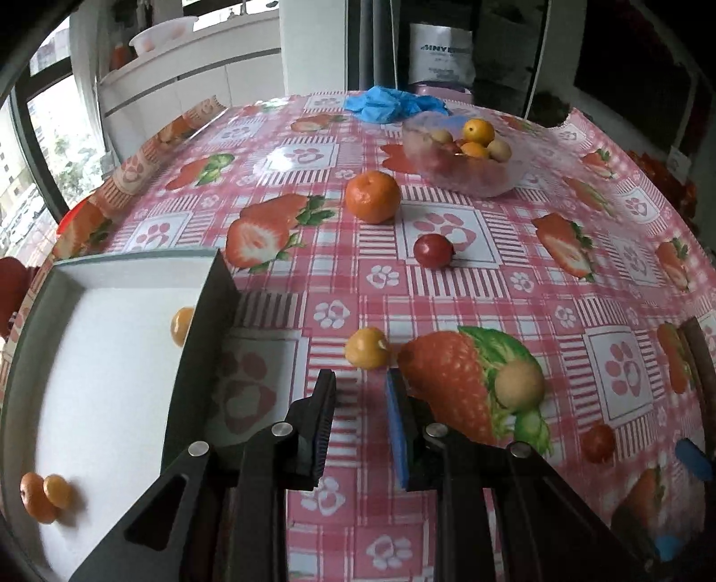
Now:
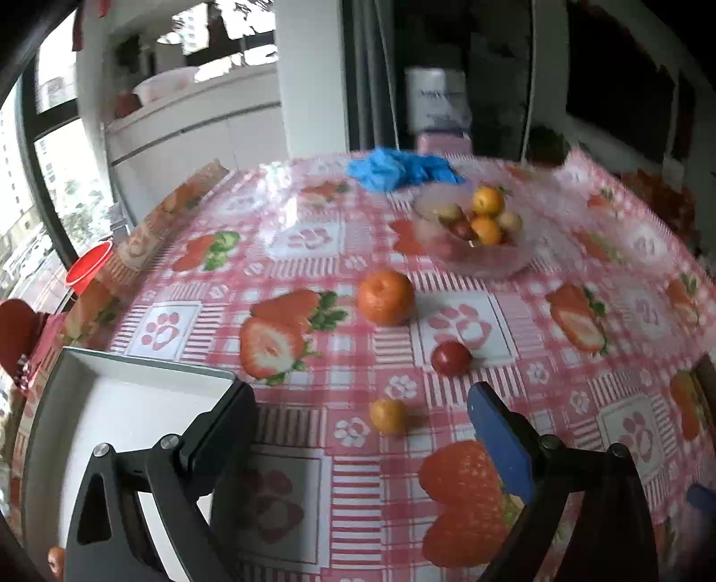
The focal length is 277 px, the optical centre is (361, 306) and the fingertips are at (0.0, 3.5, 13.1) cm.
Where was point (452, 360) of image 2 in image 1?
[434, 249]
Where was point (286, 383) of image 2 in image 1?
[269, 271]
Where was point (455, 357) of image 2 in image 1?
[437, 246]
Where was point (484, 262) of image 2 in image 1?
[470, 177]
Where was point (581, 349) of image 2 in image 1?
[566, 271]
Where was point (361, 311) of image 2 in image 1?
[348, 209]
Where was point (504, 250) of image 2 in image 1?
[490, 166]
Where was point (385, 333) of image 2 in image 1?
[370, 230]
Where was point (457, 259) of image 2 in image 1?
[443, 172]
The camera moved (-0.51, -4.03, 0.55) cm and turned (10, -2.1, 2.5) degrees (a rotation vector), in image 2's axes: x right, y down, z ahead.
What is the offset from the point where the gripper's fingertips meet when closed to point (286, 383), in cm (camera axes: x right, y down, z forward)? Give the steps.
Same point in image 1: (269, 271)
Lens distortion: too large to triangulate
Depth ~ 17.1 cm
Right of the camera ~ -4.9 cm
Down from the camera ~ 5.1 cm
Offset = (right, down, depth) - fingertips = (-4.9, 5.1, 17.1) - (0.0, 3.5, 13.1) = (-4.9, 1.6, 4.0) cm
Between the fingers? no
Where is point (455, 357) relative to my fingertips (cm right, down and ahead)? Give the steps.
Same point in image 1: (437, 246)
Lens distortion: small
Without the rotation = (437, 246) rotated by (-10, 2.1, -2.5) degrees = (445, 291)
Shift in y = 291 - 357 = -66 px
Pixels from centre = 291 - 306 = -15 px
Depth = (focal length * move down - pixels from centre * move ahead) / shift = (277 * (-4.03) - (-15) * 0.55) / (-66) = (-1116.31 - (-8.25)) / (-66) = -1108.06 / (-66) = 16.8 cm
Right of the camera ~ 6.1 cm
Down from the camera ~ 3.2 cm
Offset = (right, down, depth) - fingertips = (6.1, 3.2, 16.8) - (0.0, 3.5, 13.1) = (6.1, -0.3, 3.7) cm
Between the fingers? no
